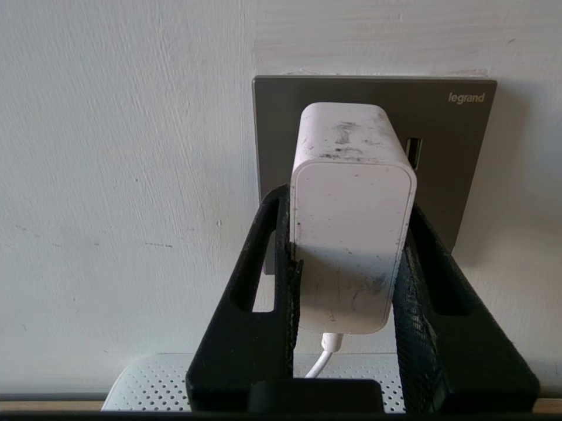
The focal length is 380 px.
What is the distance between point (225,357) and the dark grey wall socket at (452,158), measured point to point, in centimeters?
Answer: Roughly 12.5 cm.
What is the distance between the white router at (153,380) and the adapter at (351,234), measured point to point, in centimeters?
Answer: Roughly 17.5 cm.
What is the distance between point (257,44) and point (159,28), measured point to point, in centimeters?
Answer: Roughly 3.6 cm.
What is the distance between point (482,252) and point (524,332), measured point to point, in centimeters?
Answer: Roughly 6.9 cm.
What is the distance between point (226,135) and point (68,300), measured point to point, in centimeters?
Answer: Roughly 13.1 cm.
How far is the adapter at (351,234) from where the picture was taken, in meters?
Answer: It's about 0.098 m away.
